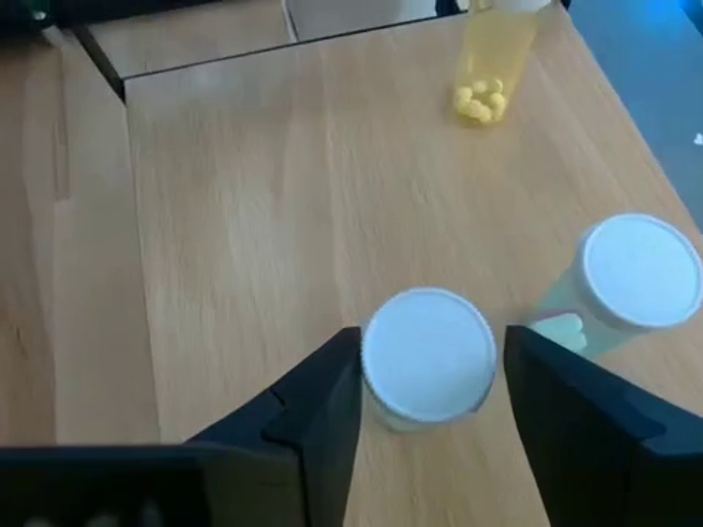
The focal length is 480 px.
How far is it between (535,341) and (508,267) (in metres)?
0.075

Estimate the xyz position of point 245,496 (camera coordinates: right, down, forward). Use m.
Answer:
(-0.009, 0.021, 0.043)

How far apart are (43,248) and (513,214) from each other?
319 millimetres

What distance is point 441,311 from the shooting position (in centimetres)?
9.7

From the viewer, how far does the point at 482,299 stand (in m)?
0.160

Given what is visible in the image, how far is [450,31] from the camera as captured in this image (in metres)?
0.207

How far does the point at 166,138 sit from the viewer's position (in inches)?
7.49

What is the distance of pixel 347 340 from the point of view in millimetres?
97

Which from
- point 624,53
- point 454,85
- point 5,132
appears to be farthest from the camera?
point 624,53

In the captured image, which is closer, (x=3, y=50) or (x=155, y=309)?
(x=155, y=309)

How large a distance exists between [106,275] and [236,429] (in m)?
0.306

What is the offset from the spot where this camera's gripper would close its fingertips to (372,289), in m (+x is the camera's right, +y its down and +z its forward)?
(-0.013, -0.010, 0.056)

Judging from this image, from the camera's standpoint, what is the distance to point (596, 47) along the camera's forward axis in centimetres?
150.9

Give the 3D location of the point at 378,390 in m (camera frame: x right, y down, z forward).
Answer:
(0.005, 0.024, 0.091)

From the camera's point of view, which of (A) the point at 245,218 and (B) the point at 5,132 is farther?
(B) the point at 5,132

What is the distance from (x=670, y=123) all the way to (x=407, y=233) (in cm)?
160.2

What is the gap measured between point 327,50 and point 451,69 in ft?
0.177

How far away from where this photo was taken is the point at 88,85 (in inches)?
15.69

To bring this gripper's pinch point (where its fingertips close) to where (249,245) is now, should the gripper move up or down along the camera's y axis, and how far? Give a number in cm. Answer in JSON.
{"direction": "up", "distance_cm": 2.5}

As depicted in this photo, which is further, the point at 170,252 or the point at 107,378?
the point at 107,378

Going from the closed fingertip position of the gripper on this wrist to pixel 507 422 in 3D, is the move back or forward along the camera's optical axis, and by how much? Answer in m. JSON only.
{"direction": "forward", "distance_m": 0.037}

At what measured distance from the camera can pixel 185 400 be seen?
0.151 metres

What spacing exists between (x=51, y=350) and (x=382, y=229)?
25.2cm

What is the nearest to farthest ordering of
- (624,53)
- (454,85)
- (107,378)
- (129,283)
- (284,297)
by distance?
(284,297)
(454,85)
(107,378)
(129,283)
(624,53)

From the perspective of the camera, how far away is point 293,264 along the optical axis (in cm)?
16.8

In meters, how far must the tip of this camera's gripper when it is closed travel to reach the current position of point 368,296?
0.057

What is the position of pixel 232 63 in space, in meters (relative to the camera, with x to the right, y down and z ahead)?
(-0.049, -0.084, 0.204)
